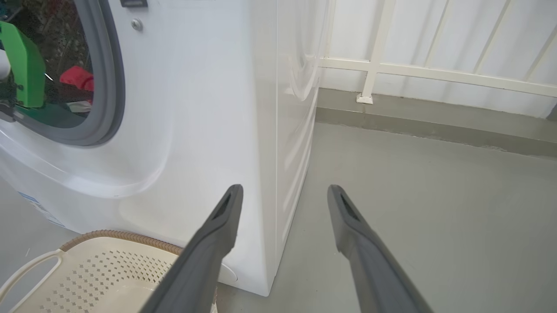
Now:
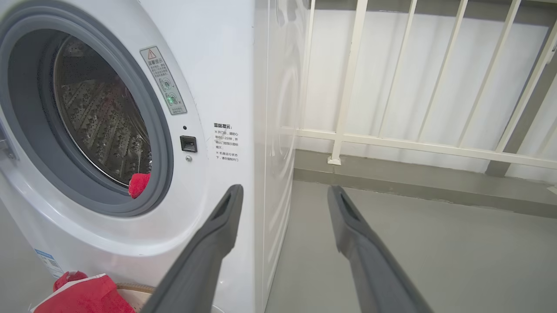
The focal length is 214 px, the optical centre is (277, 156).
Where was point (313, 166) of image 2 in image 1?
[339, 105]
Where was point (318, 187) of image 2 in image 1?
[344, 130]
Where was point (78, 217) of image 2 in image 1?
[41, 150]
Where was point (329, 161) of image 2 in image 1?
[358, 99]
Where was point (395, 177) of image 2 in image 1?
[439, 118]
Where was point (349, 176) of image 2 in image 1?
[382, 116]
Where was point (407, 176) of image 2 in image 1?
[453, 117]
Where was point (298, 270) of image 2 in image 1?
[319, 219]
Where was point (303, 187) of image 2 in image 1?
[327, 130]
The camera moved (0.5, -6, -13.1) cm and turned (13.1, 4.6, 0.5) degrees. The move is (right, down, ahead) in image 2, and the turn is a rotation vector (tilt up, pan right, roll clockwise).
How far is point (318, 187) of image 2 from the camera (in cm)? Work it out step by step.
Same point in image 1: (344, 130)
Lens distortion: small
With the camera's turn undone = (344, 130) rotated by (-13.1, -4.6, -0.5) degrees = (325, 179)
Shift in y = 179 - 187 = -8 px, too small to triangulate
Depth ≈ 101.2 cm
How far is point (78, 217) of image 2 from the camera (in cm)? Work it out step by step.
Same point in image 1: (41, 150)
Lens distortion: too large to triangulate
Depth ≈ 40.6 cm
